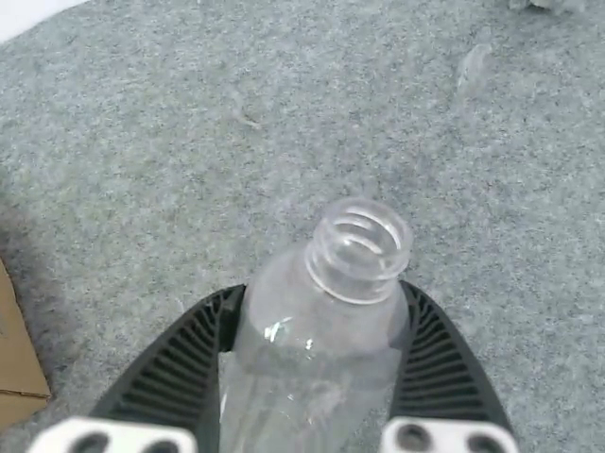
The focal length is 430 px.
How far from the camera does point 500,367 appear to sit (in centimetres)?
22.5

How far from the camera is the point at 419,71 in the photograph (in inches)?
12.67

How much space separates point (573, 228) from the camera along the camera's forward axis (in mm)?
255

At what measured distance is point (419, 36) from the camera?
1.110 feet

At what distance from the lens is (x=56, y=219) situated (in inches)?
11.75

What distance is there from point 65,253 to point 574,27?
406 mm

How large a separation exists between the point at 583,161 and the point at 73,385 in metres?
0.340

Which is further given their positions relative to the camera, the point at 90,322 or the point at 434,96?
the point at 434,96

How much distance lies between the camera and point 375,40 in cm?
34.1

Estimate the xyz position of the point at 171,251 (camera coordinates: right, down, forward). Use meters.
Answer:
(-0.090, 0.016, 0.277)

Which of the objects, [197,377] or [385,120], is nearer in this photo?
[197,377]

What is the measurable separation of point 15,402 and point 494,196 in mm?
295

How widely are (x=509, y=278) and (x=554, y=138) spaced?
0.356 feet

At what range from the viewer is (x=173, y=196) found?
29.6 cm

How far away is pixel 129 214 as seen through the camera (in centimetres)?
29.3

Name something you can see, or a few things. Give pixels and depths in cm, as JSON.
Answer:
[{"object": "open bottle", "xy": [331, 330], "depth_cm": 11.3}]

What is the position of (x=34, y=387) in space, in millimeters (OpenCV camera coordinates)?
(-150, 87, 232)
